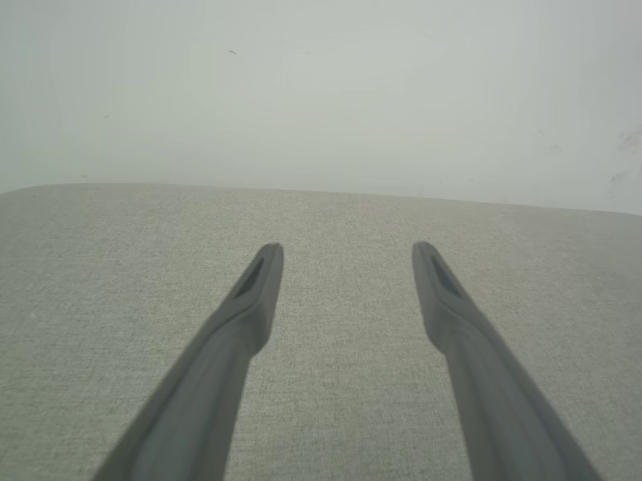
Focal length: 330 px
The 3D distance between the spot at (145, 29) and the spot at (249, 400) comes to 558 mm.
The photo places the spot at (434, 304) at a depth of 78 mm.
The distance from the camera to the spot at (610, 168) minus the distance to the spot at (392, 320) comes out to 397 mm.
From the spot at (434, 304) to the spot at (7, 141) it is 777 mm.
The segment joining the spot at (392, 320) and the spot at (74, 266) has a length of 271 mm.
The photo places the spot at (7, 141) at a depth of 586 mm.
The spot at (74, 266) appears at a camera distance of 298 mm.
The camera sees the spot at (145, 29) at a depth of 505 mm.
